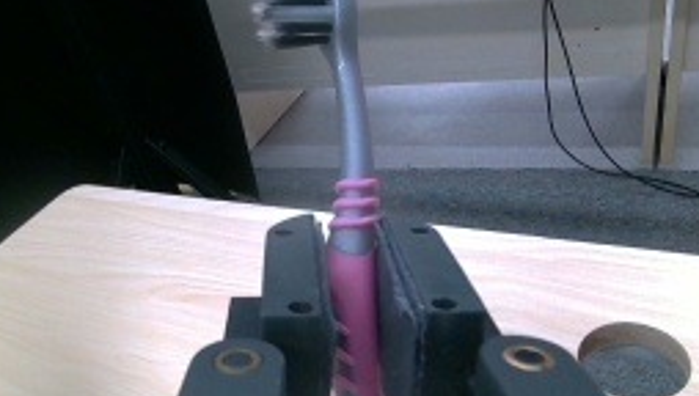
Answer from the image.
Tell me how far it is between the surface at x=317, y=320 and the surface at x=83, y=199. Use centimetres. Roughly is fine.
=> 59 cm
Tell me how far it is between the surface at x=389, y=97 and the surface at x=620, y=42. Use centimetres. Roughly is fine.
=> 85 cm
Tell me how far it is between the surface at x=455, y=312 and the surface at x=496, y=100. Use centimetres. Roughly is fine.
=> 187 cm
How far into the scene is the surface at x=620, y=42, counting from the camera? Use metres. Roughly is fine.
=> 1.36 m
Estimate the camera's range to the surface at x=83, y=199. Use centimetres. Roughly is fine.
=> 59 cm
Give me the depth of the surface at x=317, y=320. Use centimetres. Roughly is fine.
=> 8 cm
